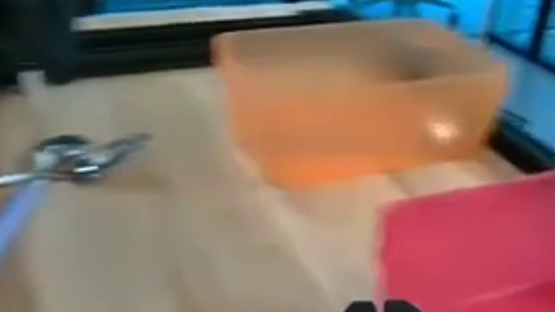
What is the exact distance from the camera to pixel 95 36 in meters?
0.60

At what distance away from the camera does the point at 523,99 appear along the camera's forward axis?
2720 millimetres

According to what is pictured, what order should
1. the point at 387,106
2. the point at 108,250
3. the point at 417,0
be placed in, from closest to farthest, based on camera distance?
the point at 108,250, the point at 387,106, the point at 417,0

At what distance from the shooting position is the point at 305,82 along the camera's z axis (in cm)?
50.5

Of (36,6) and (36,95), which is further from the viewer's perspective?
(36,95)

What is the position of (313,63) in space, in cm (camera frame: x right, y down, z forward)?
(3.0, -7.3, 50.1)

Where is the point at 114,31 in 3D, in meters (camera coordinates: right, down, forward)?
(-0.156, -0.119, 0.620)

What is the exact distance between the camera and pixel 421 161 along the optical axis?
1.413ft

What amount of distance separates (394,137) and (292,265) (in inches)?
5.00

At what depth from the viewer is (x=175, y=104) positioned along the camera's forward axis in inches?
20.32

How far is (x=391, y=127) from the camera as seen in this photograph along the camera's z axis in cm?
40.7

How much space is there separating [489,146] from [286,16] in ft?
1.02

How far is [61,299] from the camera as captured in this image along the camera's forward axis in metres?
0.31

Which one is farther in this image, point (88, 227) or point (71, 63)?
point (88, 227)

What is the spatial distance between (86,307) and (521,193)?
223mm

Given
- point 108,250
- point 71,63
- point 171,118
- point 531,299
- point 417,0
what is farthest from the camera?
point 417,0

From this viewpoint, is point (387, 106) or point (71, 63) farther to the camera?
point (387, 106)

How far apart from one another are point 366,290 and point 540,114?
252.6cm

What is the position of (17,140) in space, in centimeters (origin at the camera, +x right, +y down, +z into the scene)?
(-18.3, -0.9, 45.1)

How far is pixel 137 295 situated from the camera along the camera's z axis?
1.019 feet

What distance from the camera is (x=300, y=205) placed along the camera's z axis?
38.9 centimetres

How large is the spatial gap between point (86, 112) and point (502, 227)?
33.5cm

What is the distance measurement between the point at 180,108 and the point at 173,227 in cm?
16.7
